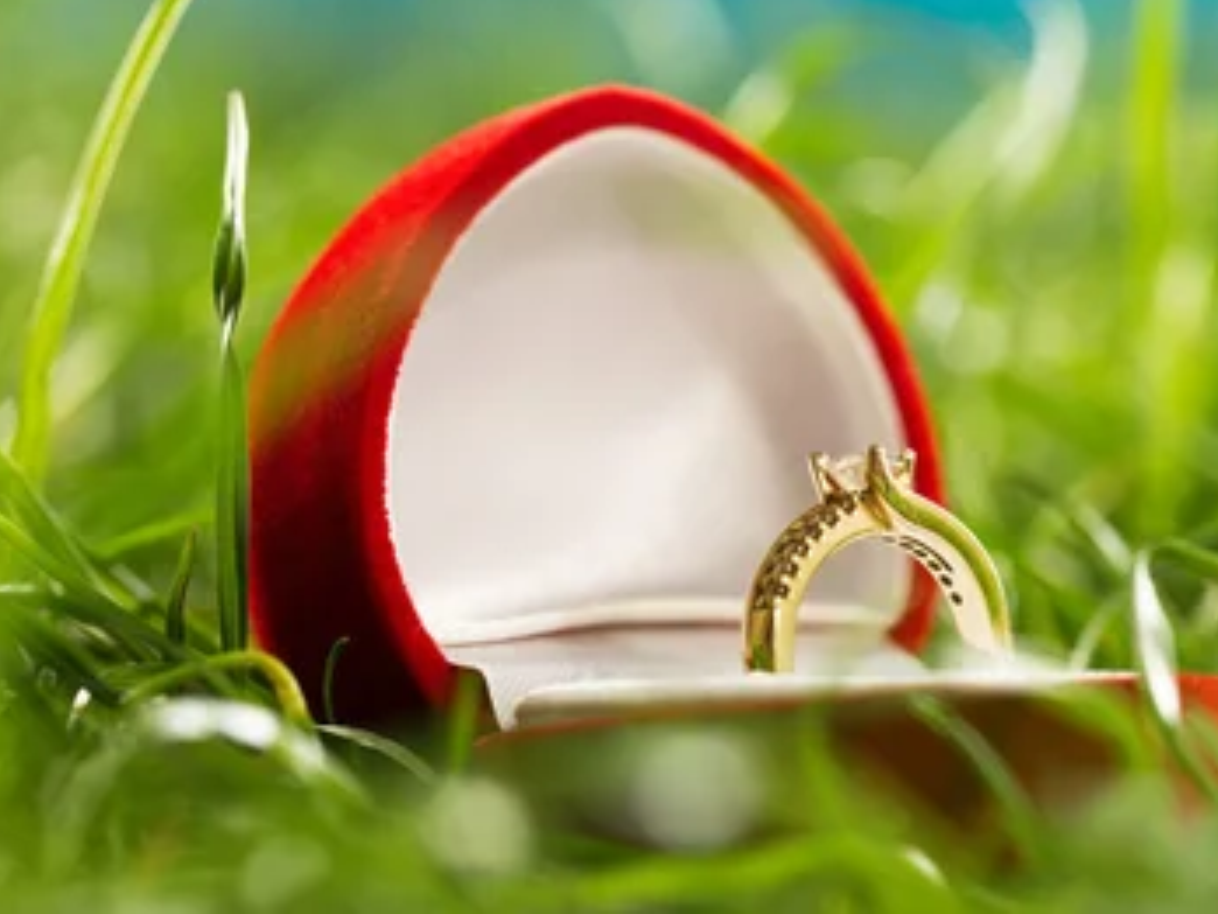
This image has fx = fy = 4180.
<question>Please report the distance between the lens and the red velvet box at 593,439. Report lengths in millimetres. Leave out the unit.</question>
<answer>302</answer>
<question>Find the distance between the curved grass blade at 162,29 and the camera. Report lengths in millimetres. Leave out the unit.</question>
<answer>274</answer>
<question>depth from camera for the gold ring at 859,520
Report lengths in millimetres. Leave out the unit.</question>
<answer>288</answer>
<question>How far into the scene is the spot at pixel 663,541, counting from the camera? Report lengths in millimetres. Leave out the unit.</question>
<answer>302</answer>
